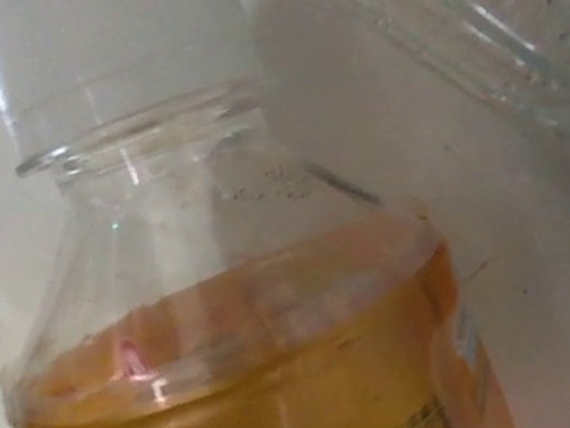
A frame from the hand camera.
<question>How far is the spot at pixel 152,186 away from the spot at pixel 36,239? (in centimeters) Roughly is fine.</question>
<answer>Around 2 cm.</answer>
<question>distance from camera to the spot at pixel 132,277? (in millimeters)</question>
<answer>Approximately 115 mm.</answer>
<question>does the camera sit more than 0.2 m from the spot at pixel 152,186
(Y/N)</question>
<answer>N</answer>
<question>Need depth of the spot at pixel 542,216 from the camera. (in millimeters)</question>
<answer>110 mm from the camera.</answer>
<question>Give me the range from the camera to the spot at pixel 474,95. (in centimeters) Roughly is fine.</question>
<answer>Somewhere near 11 cm.</answer>
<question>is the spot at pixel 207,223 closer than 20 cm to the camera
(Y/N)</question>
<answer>Y</answer>
